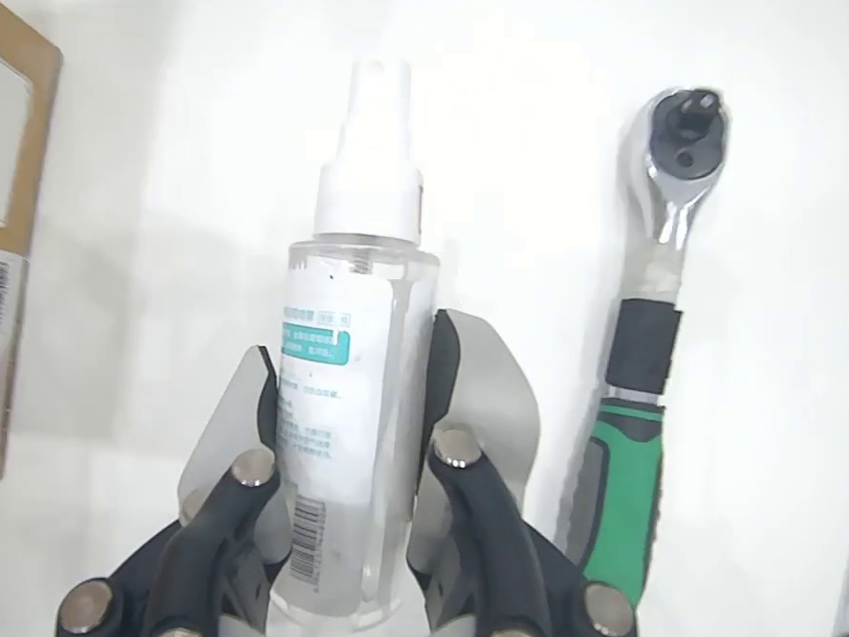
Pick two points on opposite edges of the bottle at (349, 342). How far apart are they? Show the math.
Actual span ≈ 3.2 cm
Endpoints: (283, 336), (427, 350)
Span in the image = √((427 - 283)² + (350 - 336)²) = 145 px
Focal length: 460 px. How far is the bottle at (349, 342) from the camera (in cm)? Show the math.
Depth = focal length · actual span / span in the image = 460 · 3.2 / 145 = 10.2 cm
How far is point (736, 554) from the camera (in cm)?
17.7
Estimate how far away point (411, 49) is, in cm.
20.8
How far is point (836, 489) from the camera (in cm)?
17.0
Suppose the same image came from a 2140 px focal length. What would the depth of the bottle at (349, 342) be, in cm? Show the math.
Depth = focal length · actual span / span in the image = 2140 · 3.2 / 145 = 47.2 cm
